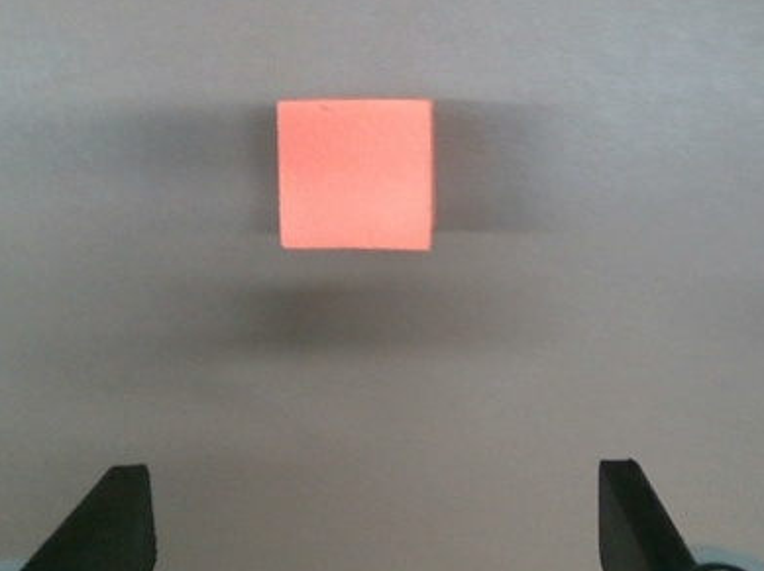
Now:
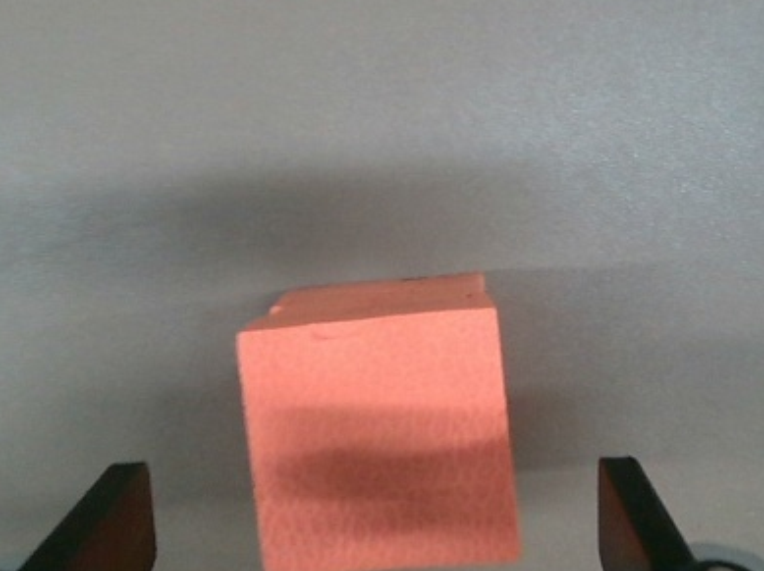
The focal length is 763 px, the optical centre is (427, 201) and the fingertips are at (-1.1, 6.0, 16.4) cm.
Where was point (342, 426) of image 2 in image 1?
[332, 162]
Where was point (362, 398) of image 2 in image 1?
[345, 147]
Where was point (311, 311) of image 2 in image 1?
[319, 99]
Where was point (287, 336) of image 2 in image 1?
[306, 105]
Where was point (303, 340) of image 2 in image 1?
[315, 108]
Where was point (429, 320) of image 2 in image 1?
[389, 105]
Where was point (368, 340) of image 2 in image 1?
[352, 113]
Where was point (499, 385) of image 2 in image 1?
[428, 153]
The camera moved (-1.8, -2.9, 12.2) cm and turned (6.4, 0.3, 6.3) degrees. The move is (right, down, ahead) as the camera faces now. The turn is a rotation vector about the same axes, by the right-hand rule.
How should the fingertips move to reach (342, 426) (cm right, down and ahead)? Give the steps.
Same point in image 1: (332, 162)
Lens distortion: small
With the camera's turn undone = (332, 162) rotated by (-6.4, -0.3, -6.3) degrees = (329, 258)
Shift in y = 258 - 426 = -168 px
Pixels from centre = 258 - 201 = 57 px
Depth = (focal length * move down - pixels from centre * move ahead) / shift = (763 * (-2.9) - 57 * 12.2) / (-168) = (-2212.7 - 695.4) / (-168) = -2908.1 / (-168) = 17.3 cm
Right of the camera = (x - centre x) * depth / focal length = (342 - 427) * 17.3 / 763 = -1.9 cm
Down from the camera = (y - centre y) * depth / focal length = (426 - 201) * 17.3 / 763 = 5.1 cm
Offset = (right, down, depth) - fingertips = (-1.9, 5.1, 17.3) - (-1.1, 6.0, 16.4) = (-0.8, -0.9, 0.9) cm
Between the fingers? maybe
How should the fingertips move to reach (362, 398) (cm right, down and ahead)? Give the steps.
Same point in image 1: (345, 147)
Lens distortion: small
With the camera's turn undone = (345, 147) rotated by (-6.4, -0.3, -6.3) degrees = (340, 242)
Shift in y = 242 - 398 = -156 px
Pixels from centre = 242 - 201 = 41 px
Depth = (focal length * move down - pixels from centre * move ahead) / shift = (763 * (-2.9) - 41 * 12.2) / (-156) = (-2212.7 - 500.2) / (-156) = -2712.9 / (-156) = 17.4 cm
Right of the camera = (x - centre x) * depth / focal length = (362 - 427) * 17.4 / 763 = -1.5 cm
Down from the camera = (y - centre y) * depth / focal length = (398 - 201) * 17.4 / 763 = 4.5 cm
Offset = (right, down, depth) - fingertips = (-1.5, 4.5, 17.4) - (-1.1, 6.0, 16.4) = (-0.4, -1.5, 1.0) cm
Between the fingers? maybe
